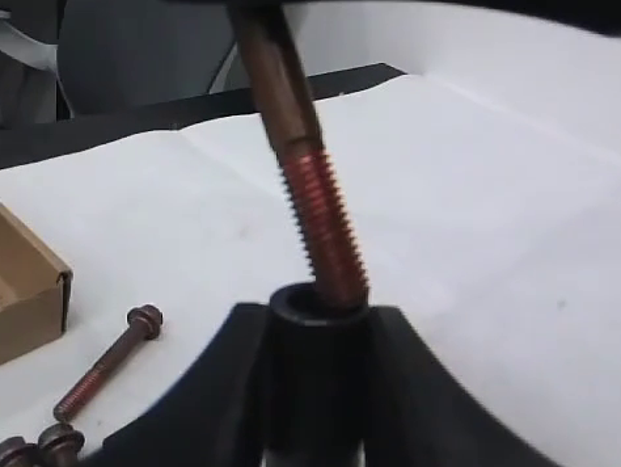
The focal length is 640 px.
the black sleeve seen at column 308, row 340 or the single bolt seen at column 110, row 357 nearer camera: black sleeve
the copper-coloured bolt seen at column 312, row 188 distance from lens (inches): 4.1
true distance the spot at pixel column 375, row 367 to the single bolt seen at column 110, row 357 (inches): 10.1
camera-nearest of the spot at pixel column 498, row 424 and the spot at pixel column 557, row 404: spot at pixel column 498, row 424
the spot at pixel column 71, row 223 observed depth (inches): 17.1
farther target (the spot at pixel column 312, row 37, the spot at pixel column 375, row 367): spot at pixel column 312, row 37
the spot at pixel column 279, row 367 depth value (inches): 4.3
lens-to-spot at pixel column 75, row 4 distance (inches): 42.5
